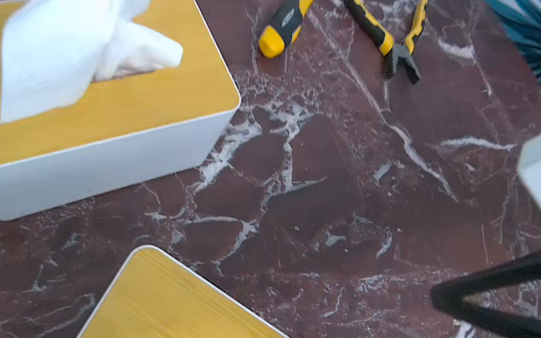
Question: Roughly how far is the surface at (77, 42) from the surface at (492, 3) in the actual scene (millimetres)?
Answer: 820 mm.

Question: Roughly how far is the surface at (274, 70) from the surface at (468, 293) in the actual scene (millimetres)?
Answer: 322 mm.

Question: Roughly how far is the surface at (377, 215) from the surface at (489, 184) in the actual scene (millimetres)?
Answer: 183 mm.

